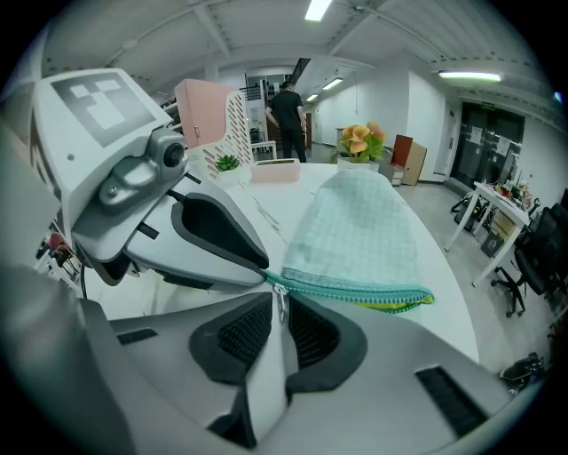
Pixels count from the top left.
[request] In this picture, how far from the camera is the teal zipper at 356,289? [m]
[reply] About 0.087 m.
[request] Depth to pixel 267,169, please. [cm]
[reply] About 34.7 cm.
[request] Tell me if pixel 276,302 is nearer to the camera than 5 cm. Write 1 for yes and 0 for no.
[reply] 0
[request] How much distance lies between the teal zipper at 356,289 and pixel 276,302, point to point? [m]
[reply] About 0.067 m.
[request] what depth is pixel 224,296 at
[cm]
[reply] About 11.3 cm.
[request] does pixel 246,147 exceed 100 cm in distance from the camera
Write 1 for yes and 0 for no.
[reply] 0
